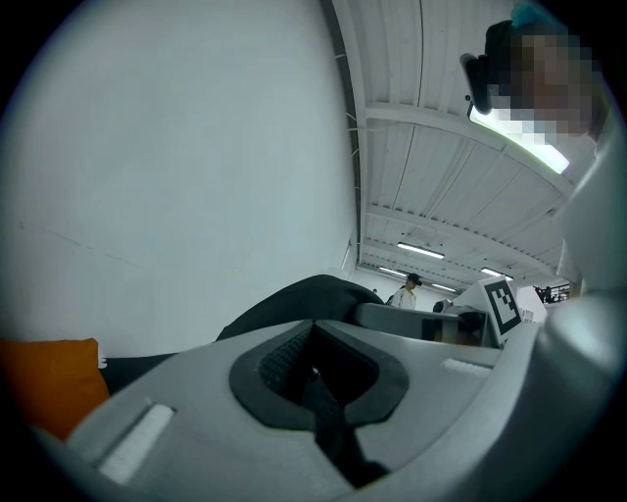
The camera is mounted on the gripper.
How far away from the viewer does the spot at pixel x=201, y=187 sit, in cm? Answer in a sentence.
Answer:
The camera's distance to the spot at pixel x=201, y=187 comes out to 36.0 centimetres.
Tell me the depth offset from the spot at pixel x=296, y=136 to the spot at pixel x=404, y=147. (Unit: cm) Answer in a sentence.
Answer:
Measured from the camera, the spot at pixel x=404, y=147 sits behind the spot at pixel x=296, y=136 by 73.3 centimetres.
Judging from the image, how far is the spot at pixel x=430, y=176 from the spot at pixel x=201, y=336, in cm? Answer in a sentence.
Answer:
The distance of the spot at pixel x=430, y=176 from the spot at pixel x=201, y=336 is about 272.6 centimetres.
